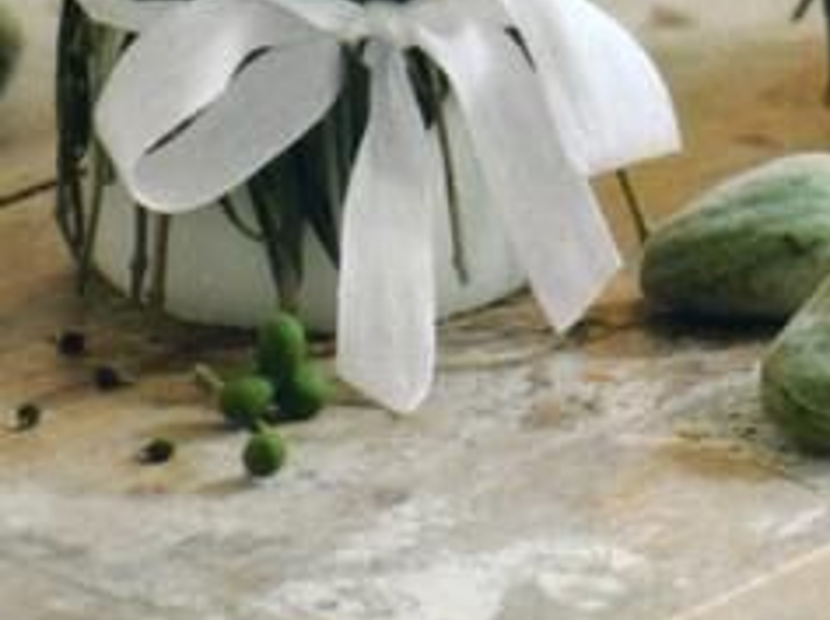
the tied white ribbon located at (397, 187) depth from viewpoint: 904 mm
